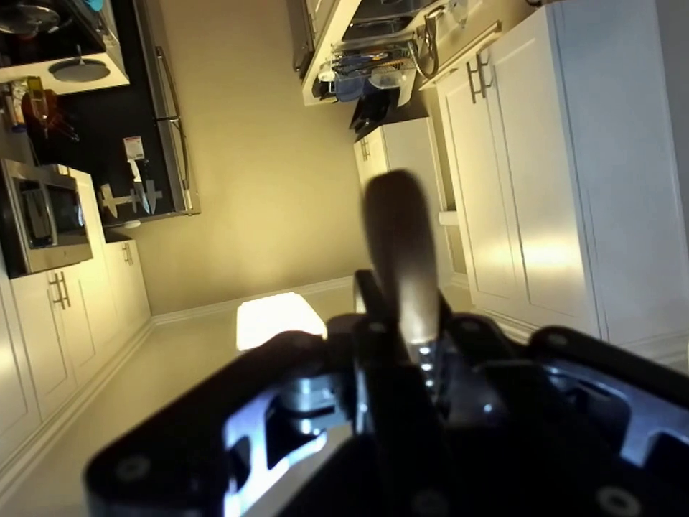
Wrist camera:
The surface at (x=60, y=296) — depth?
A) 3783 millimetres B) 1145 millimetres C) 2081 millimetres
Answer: C
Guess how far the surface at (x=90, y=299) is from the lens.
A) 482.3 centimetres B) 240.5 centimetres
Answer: B
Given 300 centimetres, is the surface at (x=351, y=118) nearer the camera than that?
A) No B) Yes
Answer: A
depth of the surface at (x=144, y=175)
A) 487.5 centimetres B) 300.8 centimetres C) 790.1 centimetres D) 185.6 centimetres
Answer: B
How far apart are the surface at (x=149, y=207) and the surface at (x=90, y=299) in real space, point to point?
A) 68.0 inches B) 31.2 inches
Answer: B
